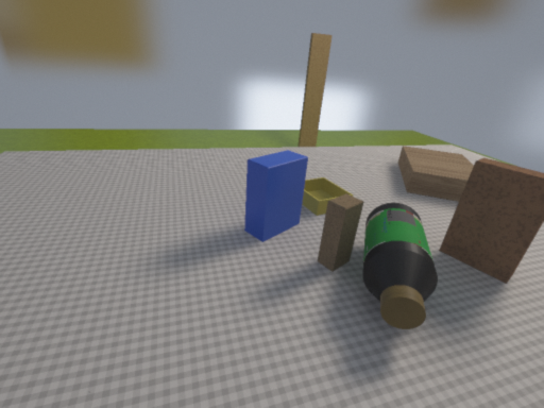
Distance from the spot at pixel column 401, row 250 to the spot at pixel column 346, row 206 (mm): 57 mm
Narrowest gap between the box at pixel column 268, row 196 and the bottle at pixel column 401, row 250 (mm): 77 mm
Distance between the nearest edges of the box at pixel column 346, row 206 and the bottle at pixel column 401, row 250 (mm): 10 mm
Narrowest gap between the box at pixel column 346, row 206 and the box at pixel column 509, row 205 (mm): 116 mm
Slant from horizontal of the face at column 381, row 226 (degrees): 39 deg
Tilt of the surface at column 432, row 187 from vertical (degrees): 0 deg
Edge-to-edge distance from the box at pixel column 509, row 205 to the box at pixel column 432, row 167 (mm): 150 mm
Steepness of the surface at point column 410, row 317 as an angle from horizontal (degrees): 90 deg
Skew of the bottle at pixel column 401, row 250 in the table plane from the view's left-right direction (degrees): 72 deg
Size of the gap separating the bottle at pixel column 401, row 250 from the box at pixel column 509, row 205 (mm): 35 mm
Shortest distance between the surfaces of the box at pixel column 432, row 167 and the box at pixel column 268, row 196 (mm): 229 mm
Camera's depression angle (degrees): 27 deg
